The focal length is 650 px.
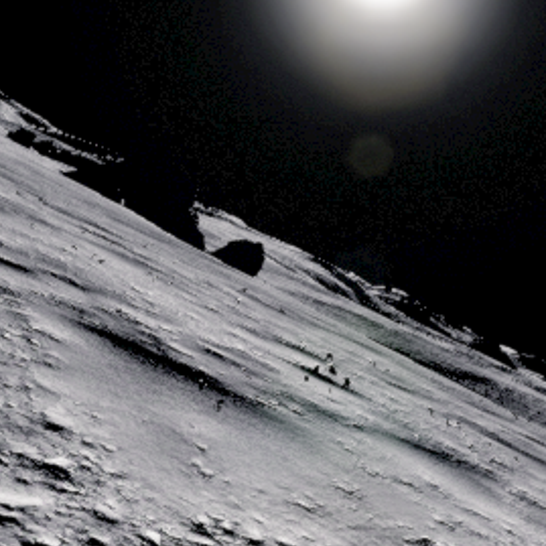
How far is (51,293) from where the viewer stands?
3.64 m

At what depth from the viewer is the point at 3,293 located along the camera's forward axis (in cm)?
319

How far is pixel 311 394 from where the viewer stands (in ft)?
13.1

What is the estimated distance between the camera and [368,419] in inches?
160

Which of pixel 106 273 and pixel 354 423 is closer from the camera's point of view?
pixel 354 423

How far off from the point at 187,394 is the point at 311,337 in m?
4.80

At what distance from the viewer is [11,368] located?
2.27m

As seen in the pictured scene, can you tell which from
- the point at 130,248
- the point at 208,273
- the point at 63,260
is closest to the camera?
the point at 63,260

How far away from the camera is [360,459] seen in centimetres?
297

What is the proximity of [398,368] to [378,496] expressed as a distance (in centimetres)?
632

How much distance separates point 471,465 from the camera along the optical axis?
13.5ft

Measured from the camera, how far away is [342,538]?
2018mm

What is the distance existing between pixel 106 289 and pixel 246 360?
1059mm

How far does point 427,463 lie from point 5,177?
844cm

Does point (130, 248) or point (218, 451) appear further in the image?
point (130, 248)

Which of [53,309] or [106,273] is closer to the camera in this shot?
[53,309]

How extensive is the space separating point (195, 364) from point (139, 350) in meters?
0.33

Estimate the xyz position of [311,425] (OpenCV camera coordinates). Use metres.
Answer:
(0.21, 0.72, 3.21)

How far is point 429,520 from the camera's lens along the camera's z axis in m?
2.53

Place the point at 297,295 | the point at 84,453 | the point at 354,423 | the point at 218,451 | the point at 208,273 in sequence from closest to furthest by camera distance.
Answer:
the point at 84,453 → the point at 218,451 → the point at 354,423 → the point at 208,273 → the point at 297,295

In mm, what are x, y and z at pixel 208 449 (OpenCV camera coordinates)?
(-195, 579, 2291)

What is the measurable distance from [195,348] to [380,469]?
4.39 feet

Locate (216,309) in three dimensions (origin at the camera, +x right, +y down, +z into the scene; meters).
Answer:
(-0.46, 0.31, 6.06)
